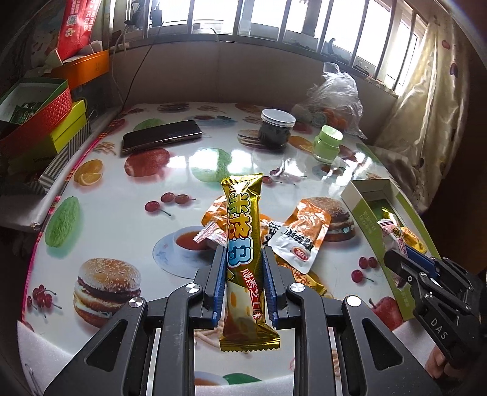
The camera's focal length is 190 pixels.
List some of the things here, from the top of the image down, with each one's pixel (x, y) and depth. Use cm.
clear plastic bag: [336, 103], 42.6 cm
jar with white lid: [275, 130], 34.5 cm
black smartphone: [152, 137], 31.9 cm
green jar: [326, 145], 33.5 cm
green cardboard box: [363, 198], 24.5 cm
orange snack packet: [214, 221], 22.3 cm
orange snack packet: [298, 242], 20.3 cm

